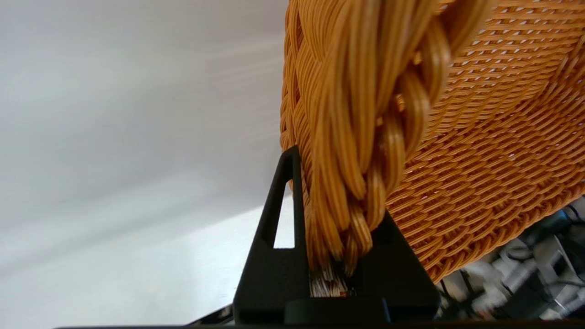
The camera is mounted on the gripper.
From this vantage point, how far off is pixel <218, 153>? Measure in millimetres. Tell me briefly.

From the lens, pixel <218, 153> is about 223 millimetres away.

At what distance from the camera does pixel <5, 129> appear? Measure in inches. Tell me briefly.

Seen from the camera, pixel <5, 129> lies at a depth of 6.2 inches.

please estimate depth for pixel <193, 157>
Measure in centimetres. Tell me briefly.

The estimated depth of pixel <193, 157> from the camera is 21.5 centimetres.

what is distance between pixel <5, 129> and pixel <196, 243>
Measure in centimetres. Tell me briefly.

A straight line from pixel <5, 129> to pixel <196, 243> would be 15.5 centimetres long.

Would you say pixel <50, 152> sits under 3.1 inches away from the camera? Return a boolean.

false

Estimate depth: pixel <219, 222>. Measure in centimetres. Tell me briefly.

Measured from the camera, pixel <219, 222> is 26.3 centimetres away.

